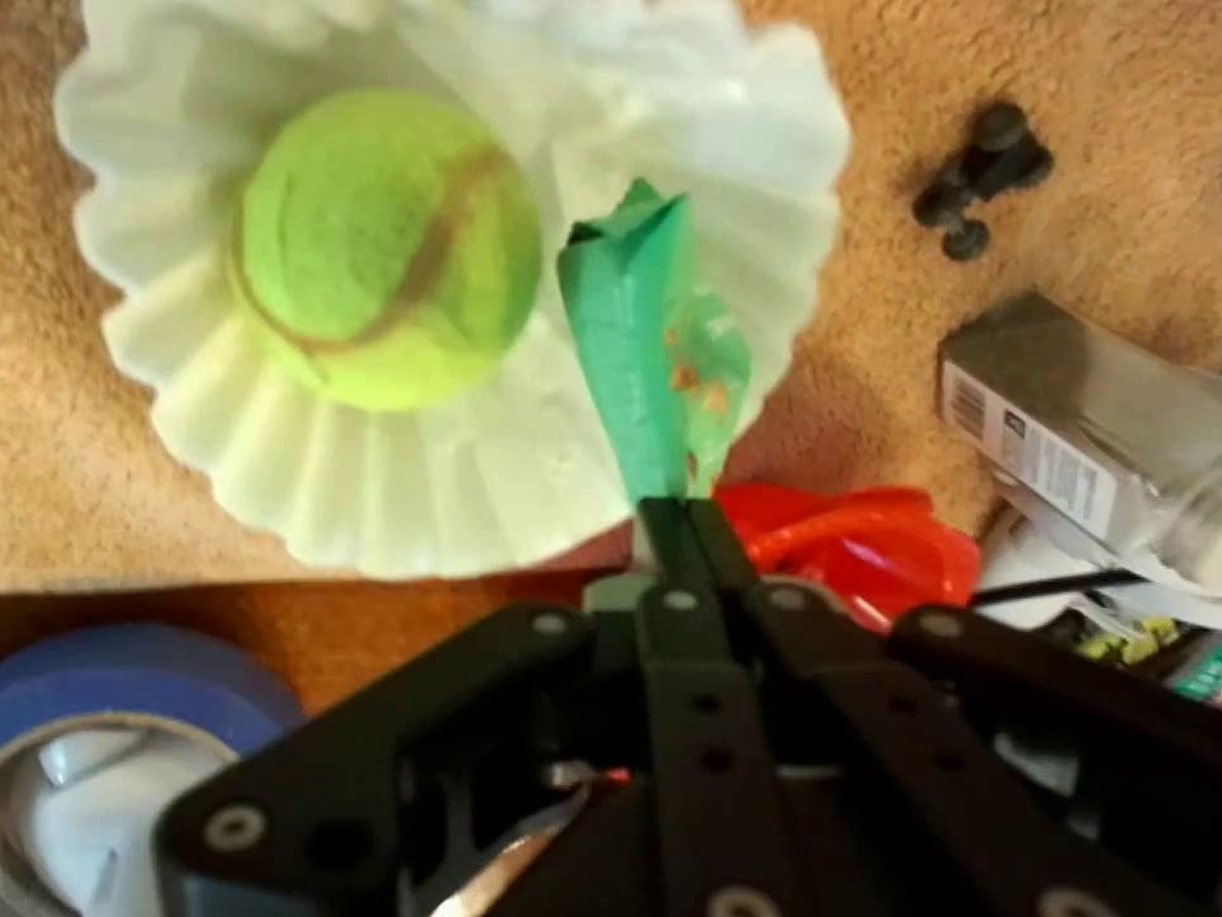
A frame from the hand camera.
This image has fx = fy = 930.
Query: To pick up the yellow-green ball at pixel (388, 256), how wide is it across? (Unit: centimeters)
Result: Roughly 5.6 cm.
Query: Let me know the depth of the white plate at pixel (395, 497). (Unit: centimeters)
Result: Roughly 22.2 cm.
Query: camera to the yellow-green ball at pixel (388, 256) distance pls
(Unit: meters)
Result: Roughly 0.166 m.
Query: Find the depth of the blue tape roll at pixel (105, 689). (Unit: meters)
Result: Roughly 0.238 m.
